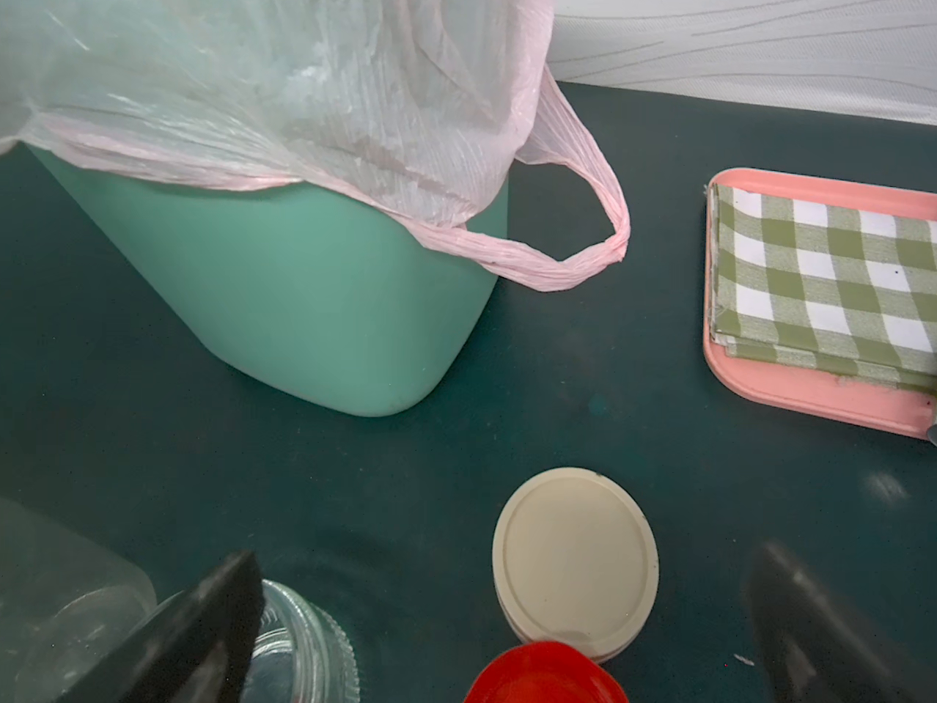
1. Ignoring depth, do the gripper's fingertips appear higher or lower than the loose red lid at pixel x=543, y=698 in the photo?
In the photo, the gripper's fingertips appear higher than the loose red lid at pixel x=543, y=698.
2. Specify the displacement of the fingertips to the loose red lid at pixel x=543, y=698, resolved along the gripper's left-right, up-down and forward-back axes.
Go 0.7 in right, 5.6 in down and 2.0 in forward.
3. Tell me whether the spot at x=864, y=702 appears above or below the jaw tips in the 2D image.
In the 2D image, the spot at x=864, y=702 is below the jaw tips.
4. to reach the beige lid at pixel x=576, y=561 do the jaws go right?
yes
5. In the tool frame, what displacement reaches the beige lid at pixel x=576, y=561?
The TCP reaches the beige lid at pixel x=576, y=561 after a tool-frame translation of 1.4 in right, 5.0 in down and 3.9 in forward.
